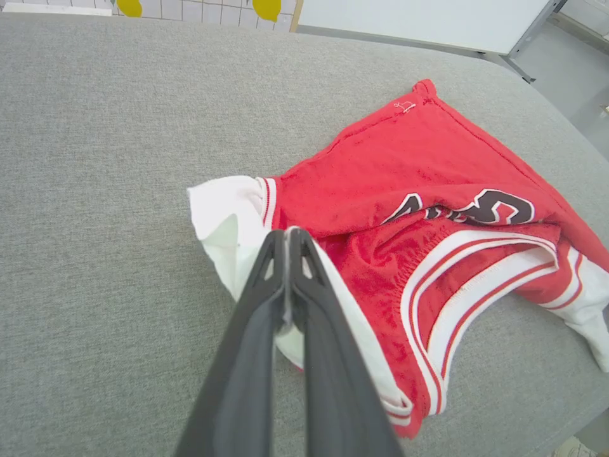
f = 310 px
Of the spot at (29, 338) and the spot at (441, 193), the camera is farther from the spot at (441, 193).
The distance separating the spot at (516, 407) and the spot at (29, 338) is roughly 30.2cm.
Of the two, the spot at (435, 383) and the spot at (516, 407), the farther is the spot at (516, 407).
